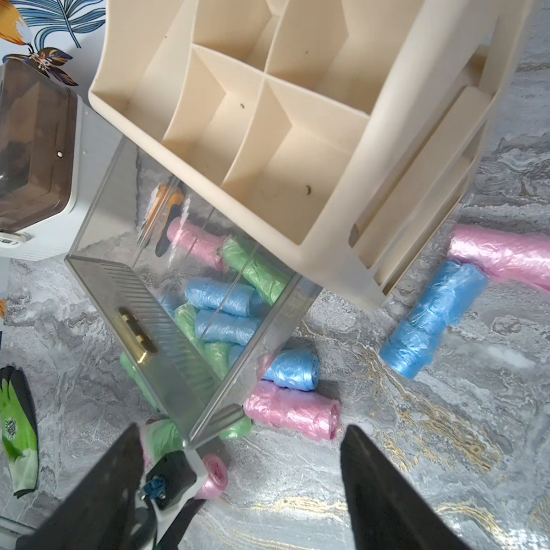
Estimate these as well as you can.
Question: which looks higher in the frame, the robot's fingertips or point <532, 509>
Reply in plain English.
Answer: The robot's fingertips are higher in the frame.

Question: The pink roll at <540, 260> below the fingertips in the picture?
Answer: No.

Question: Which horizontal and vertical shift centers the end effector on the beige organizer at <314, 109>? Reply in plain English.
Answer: About 1.1 inches to the right and 3.4 inches up.

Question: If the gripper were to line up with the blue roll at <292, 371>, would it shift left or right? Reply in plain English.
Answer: It's right for the blue roll at <292, 371>.

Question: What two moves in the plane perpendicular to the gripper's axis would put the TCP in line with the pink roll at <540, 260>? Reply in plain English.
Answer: The alignment correction needed for the pink roll at <540, 260> in the gripper's frame is 9.7 inches to the right and 0.8 inches down.

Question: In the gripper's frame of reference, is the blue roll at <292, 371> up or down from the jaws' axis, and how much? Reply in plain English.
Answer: The up/down move of the end effector in its own frame that lines it up with the blue roll at <292, 371> is 6.2 inches down.

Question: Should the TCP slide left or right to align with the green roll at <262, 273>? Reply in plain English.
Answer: The answer is right.

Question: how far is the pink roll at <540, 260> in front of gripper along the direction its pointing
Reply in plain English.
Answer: Roughly 6.9 inches.

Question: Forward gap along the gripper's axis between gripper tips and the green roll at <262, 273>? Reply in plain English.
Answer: Looks like 10.9 inches.

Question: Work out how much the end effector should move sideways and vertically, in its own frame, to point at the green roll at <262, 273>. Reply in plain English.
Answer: Aligning the claw with the green roll at <262, 273> in the gripper frame takes 0.8 inches to the right and 3.4 inches down.

